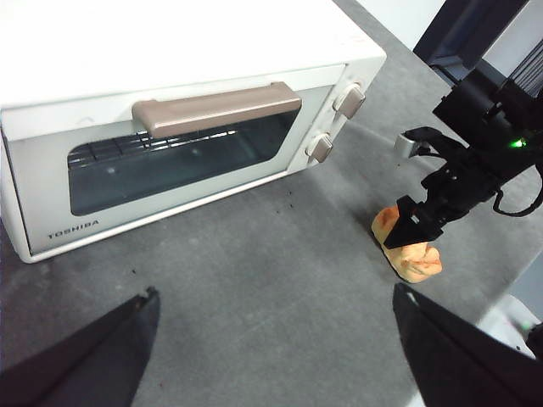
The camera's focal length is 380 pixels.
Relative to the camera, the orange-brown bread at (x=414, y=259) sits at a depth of 479 mm.
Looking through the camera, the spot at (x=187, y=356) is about 352 mm away.
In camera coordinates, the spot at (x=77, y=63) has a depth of 233 mm.
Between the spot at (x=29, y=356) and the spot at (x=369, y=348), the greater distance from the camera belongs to the spot at (x=369, y=348).
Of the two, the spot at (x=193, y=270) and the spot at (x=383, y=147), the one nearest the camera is the spot at (x=193, y=270).
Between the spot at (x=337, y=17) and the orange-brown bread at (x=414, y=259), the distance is 295 mm.
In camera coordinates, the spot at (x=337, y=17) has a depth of 408 mm.
